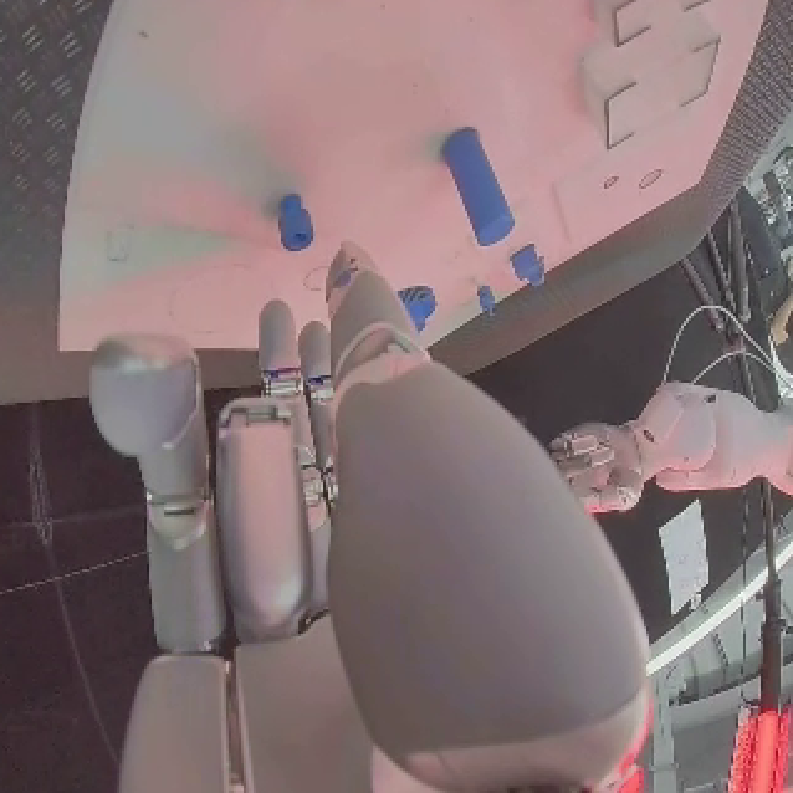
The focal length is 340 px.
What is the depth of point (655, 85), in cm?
10.2
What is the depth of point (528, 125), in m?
0.137
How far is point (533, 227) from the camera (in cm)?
23.3
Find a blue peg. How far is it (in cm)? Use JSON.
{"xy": [478, 187], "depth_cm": 11.6}
